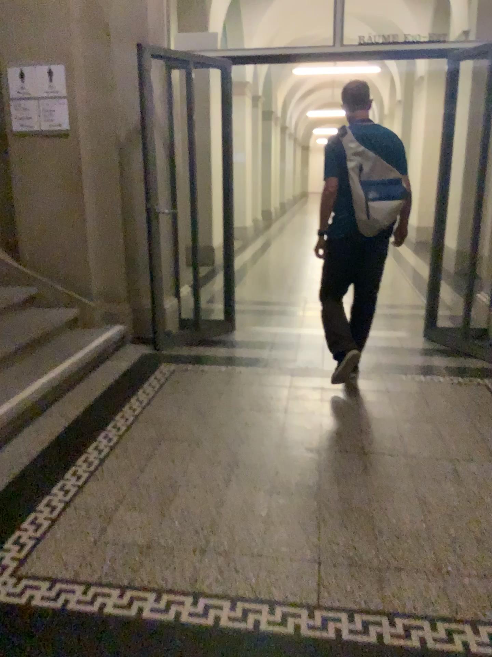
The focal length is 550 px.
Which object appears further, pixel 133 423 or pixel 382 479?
pixel 133 423

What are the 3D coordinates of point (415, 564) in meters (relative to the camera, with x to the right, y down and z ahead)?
(0.58, 0.82, 1.87)

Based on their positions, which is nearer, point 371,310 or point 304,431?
point 304,431

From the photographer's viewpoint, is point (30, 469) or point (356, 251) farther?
point (356, 251)

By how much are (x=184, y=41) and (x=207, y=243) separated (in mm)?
1635

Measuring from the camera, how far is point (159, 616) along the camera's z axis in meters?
1.64

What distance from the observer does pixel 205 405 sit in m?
3.13

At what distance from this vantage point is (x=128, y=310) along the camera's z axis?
14.5ft

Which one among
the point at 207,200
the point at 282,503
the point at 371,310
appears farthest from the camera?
the point at 207,200

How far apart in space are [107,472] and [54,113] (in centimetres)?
268

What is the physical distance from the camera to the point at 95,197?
4141 millimetres

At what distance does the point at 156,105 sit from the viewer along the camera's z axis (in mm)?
4199

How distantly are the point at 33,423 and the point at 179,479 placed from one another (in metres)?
1.01

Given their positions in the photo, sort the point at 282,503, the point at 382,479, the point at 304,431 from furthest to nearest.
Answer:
the point at 304,431, the point at 382,479, the point at 282,503

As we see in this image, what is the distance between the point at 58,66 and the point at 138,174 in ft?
2.95

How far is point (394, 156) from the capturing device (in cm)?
316

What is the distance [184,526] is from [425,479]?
1049mm

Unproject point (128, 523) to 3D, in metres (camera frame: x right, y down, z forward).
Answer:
(-0.44, 0.76, 2.07)

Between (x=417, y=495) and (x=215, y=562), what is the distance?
0.90 metres

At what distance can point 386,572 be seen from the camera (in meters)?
1.83

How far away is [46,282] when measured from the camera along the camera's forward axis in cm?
417

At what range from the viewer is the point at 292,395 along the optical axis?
10.7 feet

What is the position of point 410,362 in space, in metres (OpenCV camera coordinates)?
(1.15, 0.28, 3.85)
